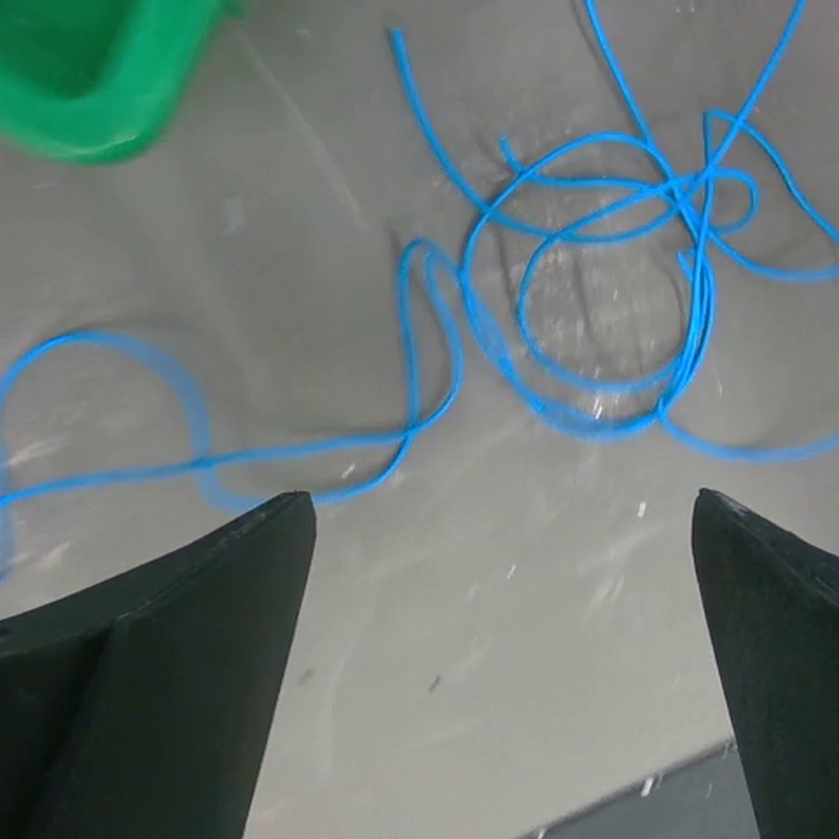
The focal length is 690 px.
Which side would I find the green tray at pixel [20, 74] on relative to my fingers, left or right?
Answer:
left
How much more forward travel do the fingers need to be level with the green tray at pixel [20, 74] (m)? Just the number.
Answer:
0.048
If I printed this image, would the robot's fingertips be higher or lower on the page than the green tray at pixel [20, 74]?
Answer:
lower
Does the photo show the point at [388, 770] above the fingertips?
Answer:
no
